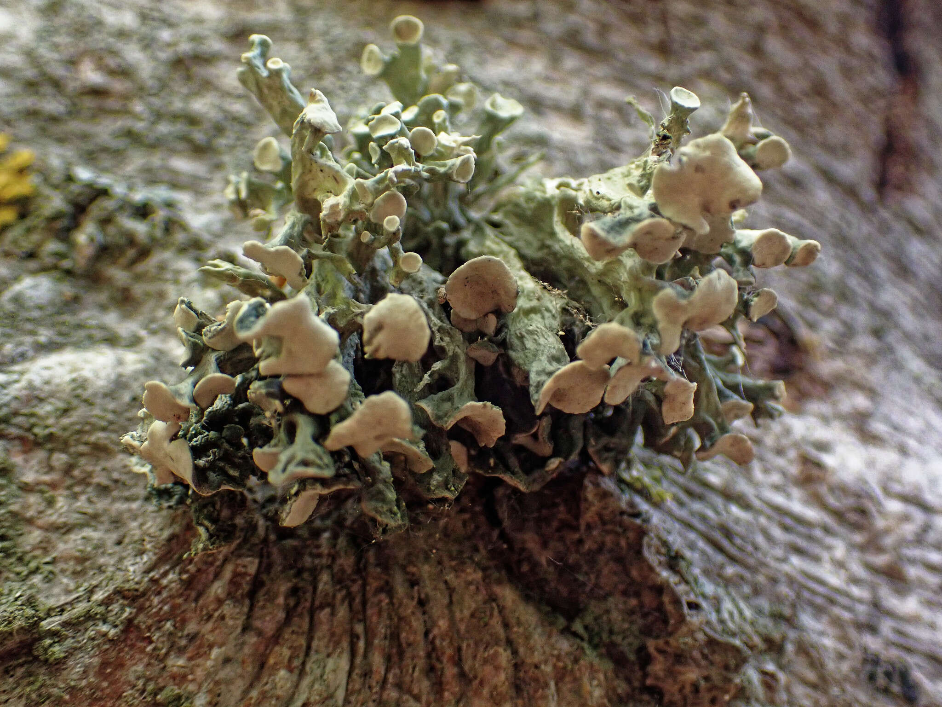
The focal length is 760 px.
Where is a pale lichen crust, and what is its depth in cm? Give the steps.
Pixel: (462, 304)
Endpoints: (147, 384), (816, 242)
Apparent size = √((816 - 147)² + (384 - 242)²) = 684 px
Actual size ≈ 3.9 cm
Depth = focal length · actual size / apparent size = 760 · 3.9 / 684 = 4.3 cm
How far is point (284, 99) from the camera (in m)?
0.048
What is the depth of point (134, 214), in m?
0.059
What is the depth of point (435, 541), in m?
0.048
